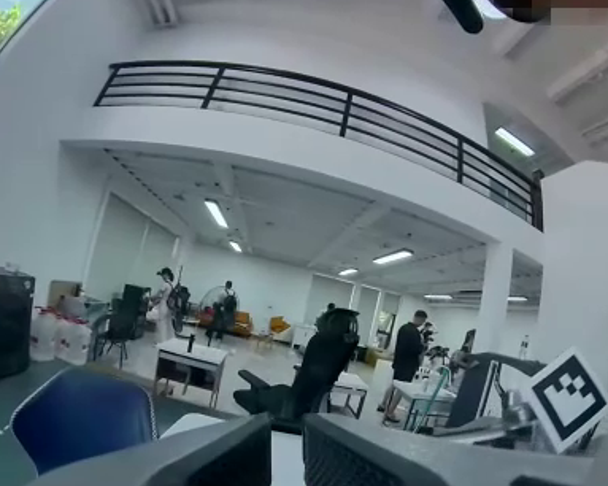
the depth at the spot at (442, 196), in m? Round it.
2.4 meters

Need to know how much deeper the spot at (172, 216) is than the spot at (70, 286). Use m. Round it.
2.5 meters

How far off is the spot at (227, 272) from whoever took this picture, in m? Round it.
4.7 meters

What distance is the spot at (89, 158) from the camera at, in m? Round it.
2.5 meters

